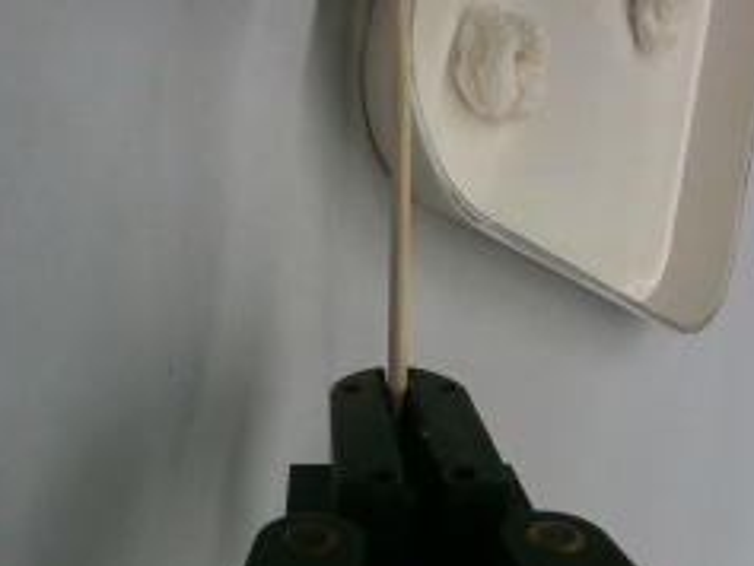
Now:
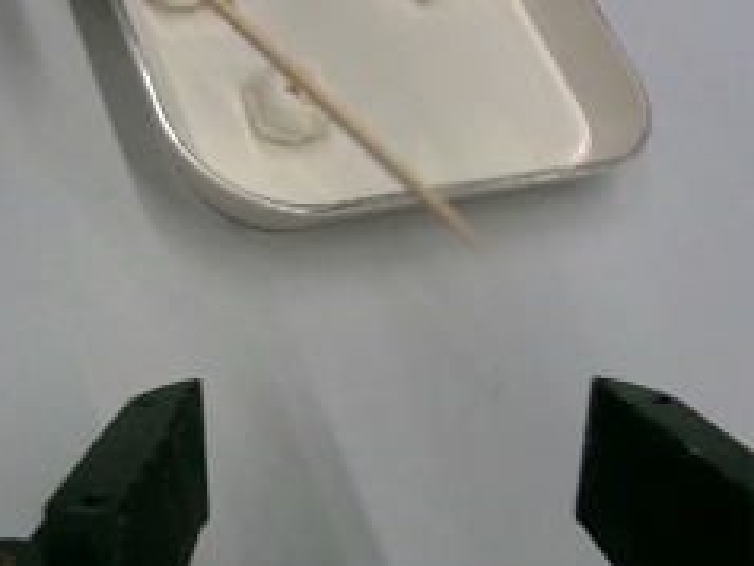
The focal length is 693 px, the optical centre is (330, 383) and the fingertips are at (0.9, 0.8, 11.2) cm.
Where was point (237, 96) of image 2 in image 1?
[455, 18]
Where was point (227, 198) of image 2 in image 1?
[418, 157]
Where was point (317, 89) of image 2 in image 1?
[532, 75]
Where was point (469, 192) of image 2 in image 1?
[585, 285]
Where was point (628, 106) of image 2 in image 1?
[709, 283]
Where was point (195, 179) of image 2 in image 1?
[401, 117]
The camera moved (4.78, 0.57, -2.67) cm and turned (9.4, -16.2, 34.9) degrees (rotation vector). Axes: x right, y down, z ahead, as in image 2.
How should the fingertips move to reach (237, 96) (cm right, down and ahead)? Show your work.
Same point in image 1: (455, 18)
Lens distortion: small
Without the rotation = (455, 18) rotated by (-9.4, 16.2, -34.9) degrees = (441, 73)
Parallax in x = 441 - 237 = 204 px
Pixels from centre = 441 - 330 = 111 px
Depth = (focal length × move right - pixels from centre × move ahead) / parallax = (693 × 4.78 - 111 × (-2.67)) / 204 = (3312.54 - (-296.37)) / 204 = 3608.91 / 204 = 17.7 cm
Right of the camera = (x - centre x) × depth / focal length = (237 - 330) × 17.7 / 693 = -2.4 cm
Down from the camera = (y - centre y) × depth / focal length = (96 - 383) × 17.7 / 693 = -7.3 cm
Offset = (right, down, depth) - fingertips = (-2.4, -7.3, 17.7) - (0.9, 0.8, 11.2) = (-3.3, -8.1, 6.5) cm
Between the fingers? no
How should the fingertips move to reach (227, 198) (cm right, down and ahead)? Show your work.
Same point in image 1: (418, 157)
Lens distortion: small
Without the rotation = (418, 157) rotated by (-9.4, 16.2, -34.9) degrees = (491, 196)
Parallax in x = 491 - 227 = 264 px
Pixels from centre = 491 - 330 = 161 px
Depth = (focal length × move right - pixels from centre × move ahead) / parallax = (693 × 4.78 - 161 × (-2.67)) / 264 = (3312.54 - (-429.87)) / 264 = 3742.41 / 264 = 14.2 cm
Right of the camera = (x - centre x) × depth / focal length = (227 - 330) × 14.2 / 693 = -2.1 cm
Down from the camera = (y - centre y) × depth / focal length = (198 - 383) × 14.2 / 693 = -3.8 cm
Offset = (right, down, depth) - fingertips = (-2.1, -3.8, 14.2) - (0.9, 0.8, 11.2) = (-3.0, -4.6, 3.0) cm
Between the fingers? no
